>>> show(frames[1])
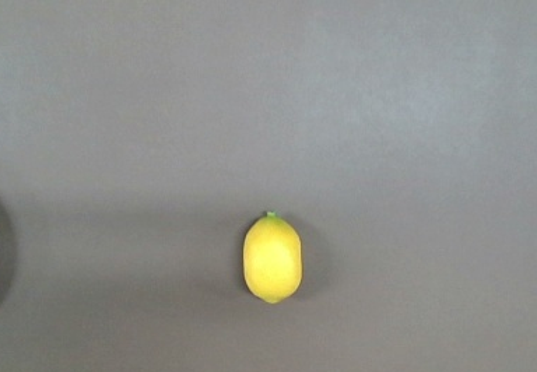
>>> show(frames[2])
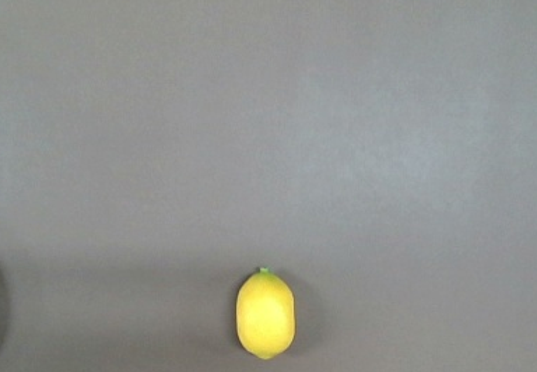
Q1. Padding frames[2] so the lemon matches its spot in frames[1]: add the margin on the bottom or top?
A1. bottom

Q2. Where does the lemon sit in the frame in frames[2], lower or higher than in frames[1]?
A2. lower

